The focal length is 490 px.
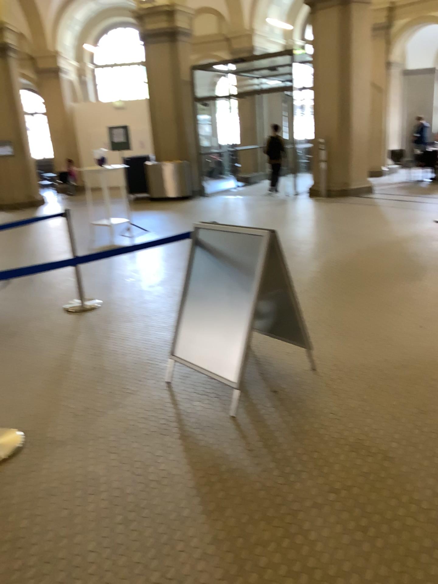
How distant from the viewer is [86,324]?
428 cm

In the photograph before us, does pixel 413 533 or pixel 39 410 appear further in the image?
pixel 39 410

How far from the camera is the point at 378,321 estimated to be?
3.87 meters

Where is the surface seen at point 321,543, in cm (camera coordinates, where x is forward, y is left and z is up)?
(184, -39, -96)

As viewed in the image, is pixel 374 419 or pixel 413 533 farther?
pixel 374 419

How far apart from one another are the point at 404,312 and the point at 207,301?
1.92 meters

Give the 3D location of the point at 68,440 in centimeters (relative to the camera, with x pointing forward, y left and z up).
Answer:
(260, 81, -80)

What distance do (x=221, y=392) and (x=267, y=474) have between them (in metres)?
0.80

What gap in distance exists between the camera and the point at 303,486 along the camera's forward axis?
2145 millimetres

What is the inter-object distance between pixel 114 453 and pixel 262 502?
818 mm

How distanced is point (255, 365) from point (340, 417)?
2.66 ft

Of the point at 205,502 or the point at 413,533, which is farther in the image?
the point at 205,502

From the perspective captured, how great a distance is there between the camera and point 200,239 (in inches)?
117

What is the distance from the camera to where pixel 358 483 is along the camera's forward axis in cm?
213

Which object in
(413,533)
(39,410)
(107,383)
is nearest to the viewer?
(413,533)

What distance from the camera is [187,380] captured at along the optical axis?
3143 mm

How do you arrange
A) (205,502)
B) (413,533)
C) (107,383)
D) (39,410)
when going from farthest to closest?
(107,383)
(39,410)
(205,502)
(413,533)

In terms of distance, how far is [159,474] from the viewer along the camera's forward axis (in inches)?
89.8

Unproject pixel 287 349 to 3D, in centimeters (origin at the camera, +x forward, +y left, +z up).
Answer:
(347, -48, -42)

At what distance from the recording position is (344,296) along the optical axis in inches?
176

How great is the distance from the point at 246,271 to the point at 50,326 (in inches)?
91.4

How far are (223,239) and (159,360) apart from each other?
3.64 ft

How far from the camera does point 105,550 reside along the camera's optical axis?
1.88 m
